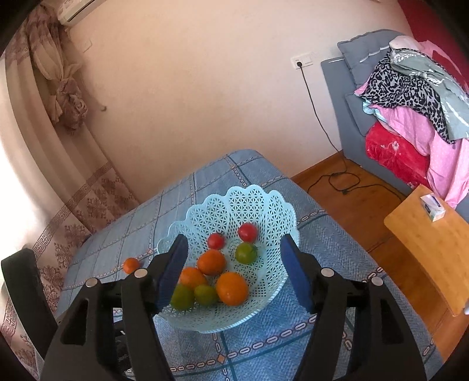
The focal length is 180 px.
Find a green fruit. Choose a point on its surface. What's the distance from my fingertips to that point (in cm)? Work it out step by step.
Where the fingertips would meet: pixel (234, 242), depth: about 12.9 cm
Green fruit: pixel (246, 251), depth: about 21.5 cm
Ahead = object depth - fingertip depth = 21.5 - 12.9 = 8.6 cm
Right of the fingertips: about 1.6 cm
Down from the fingertips: about 3.7 cm
Total distance = sqrt(ahead^2 + right^2 + down^2) = sqrt(8.6^2 + 1.6^2 + 3.7^2) = 9.5 cm
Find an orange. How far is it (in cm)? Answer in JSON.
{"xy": [232, 287], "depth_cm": 17.8}
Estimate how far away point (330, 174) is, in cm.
135.9
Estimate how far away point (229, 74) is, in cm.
97.5
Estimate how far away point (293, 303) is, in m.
0.162
